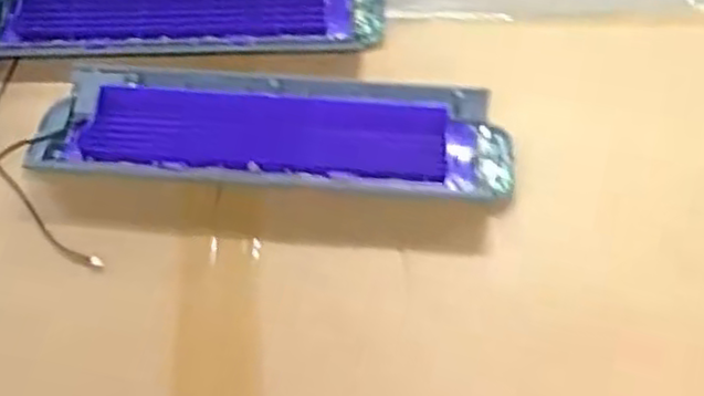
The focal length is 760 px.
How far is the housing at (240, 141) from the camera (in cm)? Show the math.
Edge pixels: (45, 114), (513, 150)
Physical size: about 28.4 cm
Size in the image = sqrt((513 - 45)^2 + (150 - 114)^2) = 469 px
Distance from the camera = focal length * physical size / size in the image = 760 * 28.4 / 469 = 46.0 cm
